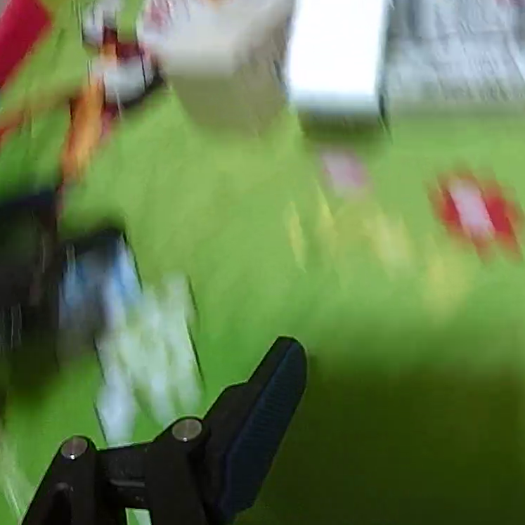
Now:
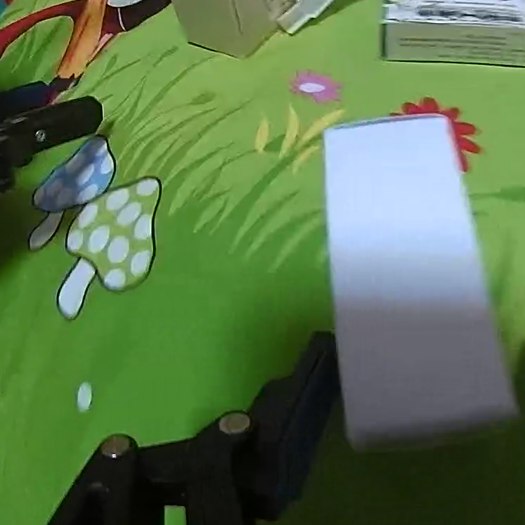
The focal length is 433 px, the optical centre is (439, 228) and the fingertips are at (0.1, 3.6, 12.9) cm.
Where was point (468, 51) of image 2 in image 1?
[479, 111]
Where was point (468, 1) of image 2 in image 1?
[470, 60]
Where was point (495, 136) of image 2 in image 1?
[523, 199]
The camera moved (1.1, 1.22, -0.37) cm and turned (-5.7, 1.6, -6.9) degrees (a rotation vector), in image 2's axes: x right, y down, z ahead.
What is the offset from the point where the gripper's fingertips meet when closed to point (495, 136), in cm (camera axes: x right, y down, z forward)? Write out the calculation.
Same point in image 1: (523, 199)
Lens distortion: small
With the camera's turn undone = (523, 199) rotated by (5.7, -1.6, 6.9) degrees = (517, 165)
Disparity in y = 165 - 136 = 29 px
Pixels from centre = 165 - 228 = -63 px
Depth = (focal length × move down - pixels from centre × move ahead) / disparity = (433 × 1.22 - (-63) × (-0.37)) / 29 = (528.26 - 23.31) / 29 = 504.95 / 29 = 17.4 cm
Right of the camera = (x - centre x) × depth / focal length = (495 - 439) × 17.4 / 433 = 2.3 cm
Down from the camera = (y - centre y) × depth / focal length = (136 - 228) × 17.4 / 433 = -3.7 cm
From the fingertips = (right, down, depth) - fingertips = (2.3, -3.7, 17.4) - (0.1, 3.6, 12.9) = (2.2, -7.3, 4.5) cm
Would the fingertips close on that exact spot? no
